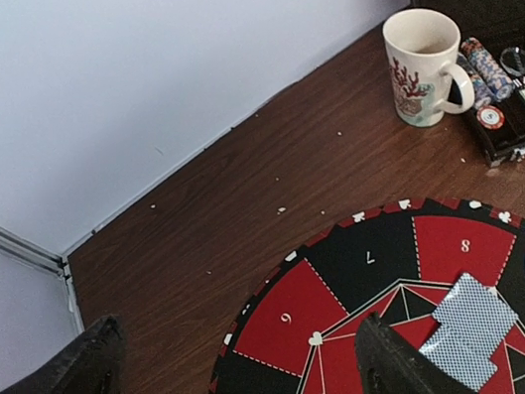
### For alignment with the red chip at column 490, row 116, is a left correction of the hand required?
no

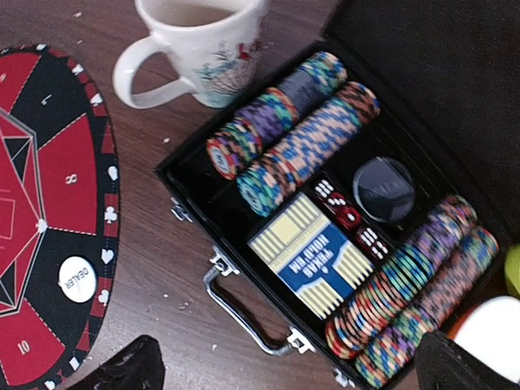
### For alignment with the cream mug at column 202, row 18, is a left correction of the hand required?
yes

